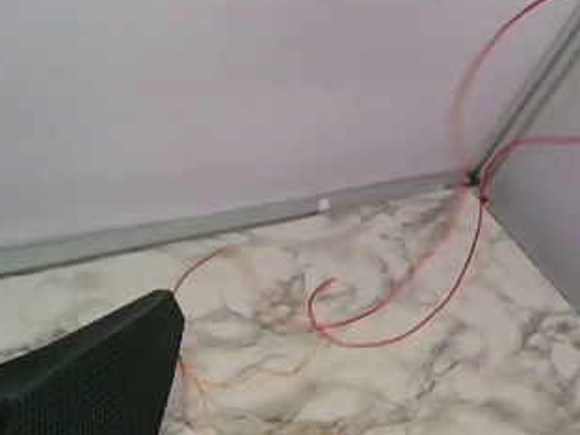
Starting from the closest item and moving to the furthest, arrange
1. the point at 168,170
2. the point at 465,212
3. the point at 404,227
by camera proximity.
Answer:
1. the point at 168,170
2. the point at 404,227
3. the point at 465,212

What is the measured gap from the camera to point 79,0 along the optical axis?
508 mm

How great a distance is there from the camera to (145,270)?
656 millimetres

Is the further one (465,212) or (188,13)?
(465,212)

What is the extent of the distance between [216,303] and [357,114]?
256mm

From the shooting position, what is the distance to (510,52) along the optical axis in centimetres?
84.3

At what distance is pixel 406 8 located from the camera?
68.3 cm

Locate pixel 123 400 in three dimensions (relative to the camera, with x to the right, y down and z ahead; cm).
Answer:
(-2.7, 3.0, 12.6)

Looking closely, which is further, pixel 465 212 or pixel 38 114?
pixel 465 212

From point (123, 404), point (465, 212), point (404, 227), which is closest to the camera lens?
point (123, 404)

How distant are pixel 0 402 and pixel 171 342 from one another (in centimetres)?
5.8

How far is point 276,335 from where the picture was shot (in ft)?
2.15

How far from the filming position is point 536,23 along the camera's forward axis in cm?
82.3

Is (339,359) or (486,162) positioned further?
(486,162)

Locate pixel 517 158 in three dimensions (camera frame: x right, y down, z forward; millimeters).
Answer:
(312, -81, 965)

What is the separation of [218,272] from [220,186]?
3.89 inches

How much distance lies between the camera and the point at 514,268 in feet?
2.79

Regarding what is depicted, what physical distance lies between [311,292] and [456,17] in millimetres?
317

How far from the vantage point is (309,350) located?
2.146 ft

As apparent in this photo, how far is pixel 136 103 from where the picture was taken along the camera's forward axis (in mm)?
602

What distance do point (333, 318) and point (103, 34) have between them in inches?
12.68

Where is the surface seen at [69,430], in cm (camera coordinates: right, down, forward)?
(-3.0, 3.0, 10.7)

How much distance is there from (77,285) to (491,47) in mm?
508
